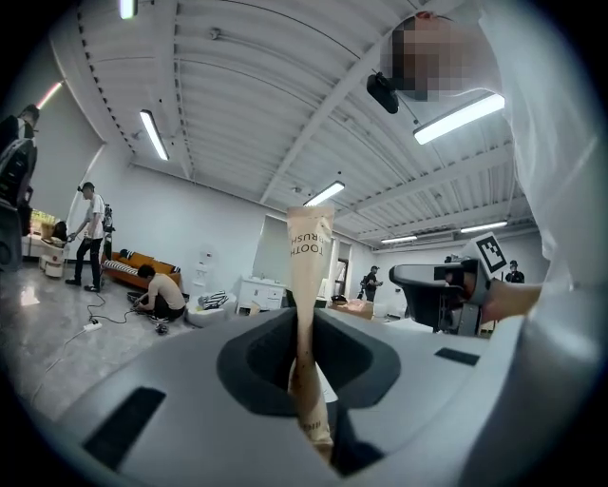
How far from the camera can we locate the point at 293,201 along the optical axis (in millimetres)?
3534

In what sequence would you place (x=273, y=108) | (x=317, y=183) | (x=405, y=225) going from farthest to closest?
(x=405, y=225) → (x=317, y=183) → (x=273, y=108)

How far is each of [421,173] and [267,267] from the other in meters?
3.779

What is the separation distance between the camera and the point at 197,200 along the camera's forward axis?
2.847 m

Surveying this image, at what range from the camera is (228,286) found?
3.000 m

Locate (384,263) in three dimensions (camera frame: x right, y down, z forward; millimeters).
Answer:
(3234, 945, 5319)

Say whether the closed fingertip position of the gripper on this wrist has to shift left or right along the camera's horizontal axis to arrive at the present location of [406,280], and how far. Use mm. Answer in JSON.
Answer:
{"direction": "right", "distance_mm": 124}

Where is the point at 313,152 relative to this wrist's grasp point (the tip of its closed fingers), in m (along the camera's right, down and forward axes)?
(0.136, -1.364, 1.826)

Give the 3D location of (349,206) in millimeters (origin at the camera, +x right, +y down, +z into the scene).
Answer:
(1072, -808, 3292)

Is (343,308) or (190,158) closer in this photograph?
(190,158)

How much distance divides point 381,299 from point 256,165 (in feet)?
19.436

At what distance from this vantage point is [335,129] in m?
1.502

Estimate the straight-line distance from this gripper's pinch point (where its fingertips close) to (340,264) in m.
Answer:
5.172

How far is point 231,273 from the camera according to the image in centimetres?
308.1

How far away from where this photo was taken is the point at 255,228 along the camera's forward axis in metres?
3.514

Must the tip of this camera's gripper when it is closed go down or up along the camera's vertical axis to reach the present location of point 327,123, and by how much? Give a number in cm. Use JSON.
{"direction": "up", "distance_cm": 146.8}

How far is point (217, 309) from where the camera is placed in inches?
72.30

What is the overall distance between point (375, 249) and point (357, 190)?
3799 mm

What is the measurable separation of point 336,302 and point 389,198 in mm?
2867

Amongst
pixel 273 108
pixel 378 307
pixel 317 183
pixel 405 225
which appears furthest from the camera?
pixel 378 307

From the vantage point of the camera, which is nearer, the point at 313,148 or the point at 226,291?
the point at 313,148

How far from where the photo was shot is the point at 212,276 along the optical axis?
285.2 cm

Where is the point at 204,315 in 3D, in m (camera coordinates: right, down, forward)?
(-1.416, 1.065, 1.664)

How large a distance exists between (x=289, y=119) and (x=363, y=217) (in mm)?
2817

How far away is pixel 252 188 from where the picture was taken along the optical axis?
321.8 cm

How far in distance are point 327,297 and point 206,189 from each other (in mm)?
4657

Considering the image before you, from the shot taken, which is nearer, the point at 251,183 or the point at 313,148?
the point at 313,148
